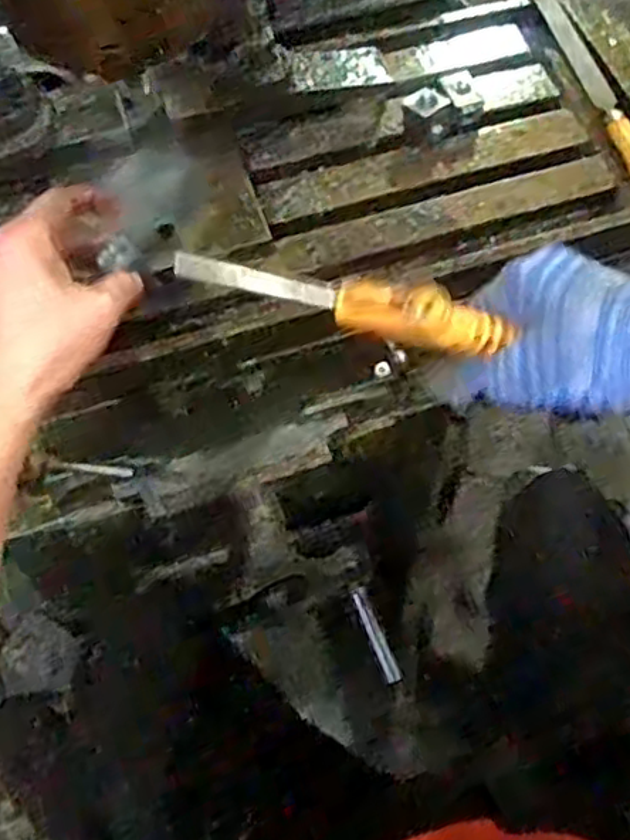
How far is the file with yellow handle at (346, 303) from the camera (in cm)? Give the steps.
Endpoints: (174, 275), (516, 328)
Actual size ≈ 15.7 cm
Apparent size = sqrt((516 - 174)^2 + (328 - 275)^2) = 346 px
Focal length ≈ 830 px
Distance from the camera = focal length * actual size / apparent size = 830 * 15.7 / 346 = 37.7 cm
